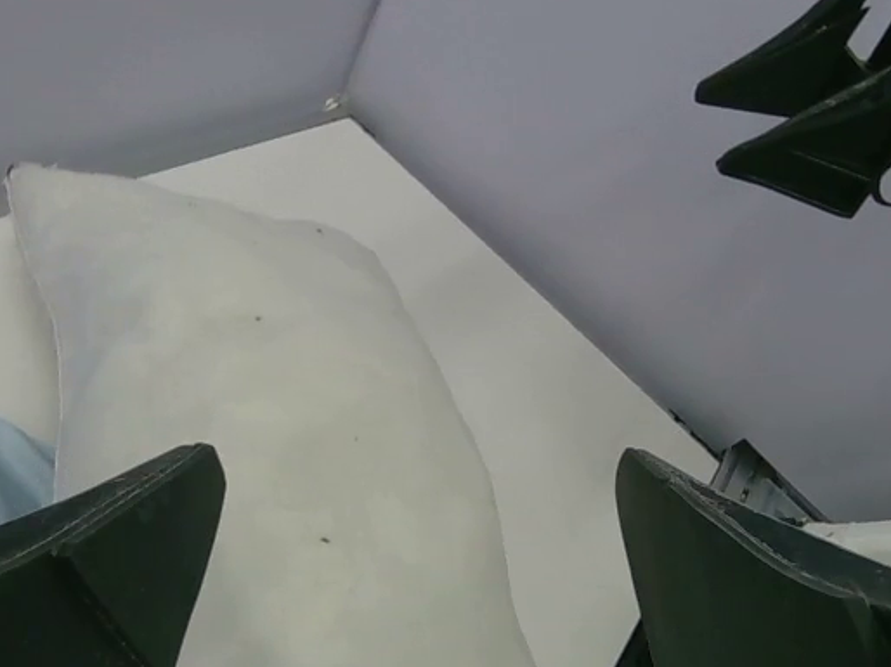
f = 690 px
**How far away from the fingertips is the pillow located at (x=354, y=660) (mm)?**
255mm.

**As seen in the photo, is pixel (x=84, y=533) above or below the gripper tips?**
Below.

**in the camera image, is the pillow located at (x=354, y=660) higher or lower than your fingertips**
Lower.

